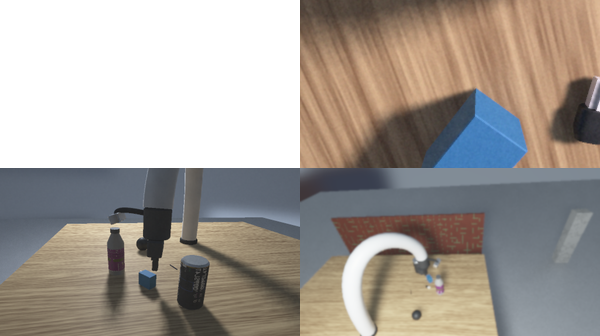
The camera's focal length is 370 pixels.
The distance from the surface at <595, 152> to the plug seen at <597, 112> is 30 mm.
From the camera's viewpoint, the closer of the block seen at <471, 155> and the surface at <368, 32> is the block seen at <471, 155>.
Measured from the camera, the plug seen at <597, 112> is 177 mm away.
